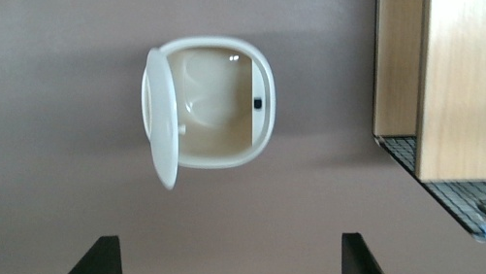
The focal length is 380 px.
Tell me which way, left or right, the TCP should go for the lid located at <161, 119>. Format: JSON

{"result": "left"}

How far must the jaws travel forward to reach the level of the lid located at <161, 119>? Give it in cm. Roughly is fine. Format: JSON

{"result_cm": 18}

